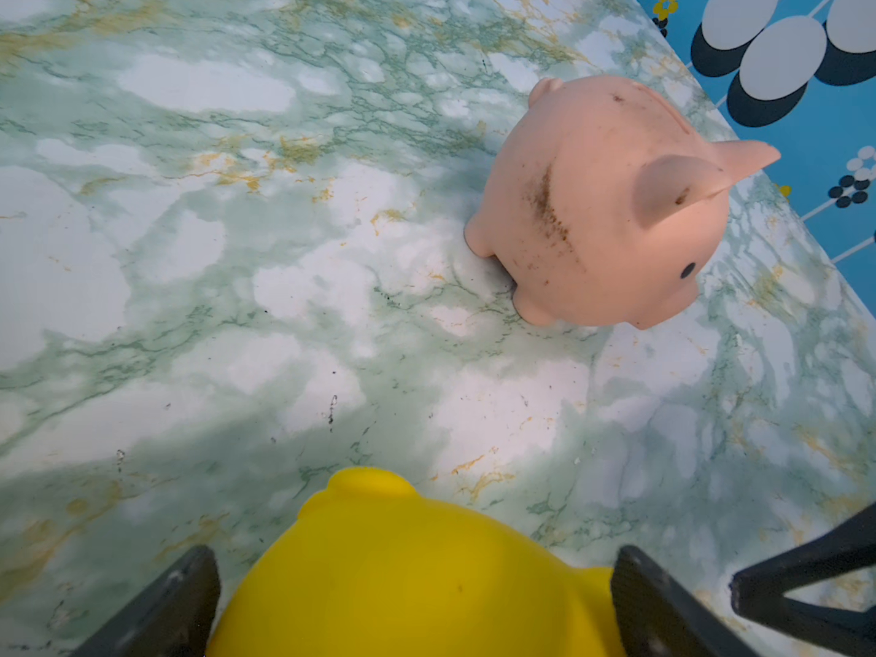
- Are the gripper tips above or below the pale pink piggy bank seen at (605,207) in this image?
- The gripper tips appear below the pale pink piggy bank seen at (605,207) in the image.
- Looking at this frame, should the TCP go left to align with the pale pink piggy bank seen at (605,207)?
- Nope.
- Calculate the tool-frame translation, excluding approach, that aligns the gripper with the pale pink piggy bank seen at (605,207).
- To center the pale pink piggy bank seen at (605,207) on the tool axis, the gripper moves 8.2 cm to the right and 5.5 cm up.
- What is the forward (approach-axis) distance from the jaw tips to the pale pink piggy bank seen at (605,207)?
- The pale pink piggy bank seen at (605,207): 11.2 cm.
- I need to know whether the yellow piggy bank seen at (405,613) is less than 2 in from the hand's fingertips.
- Yep.
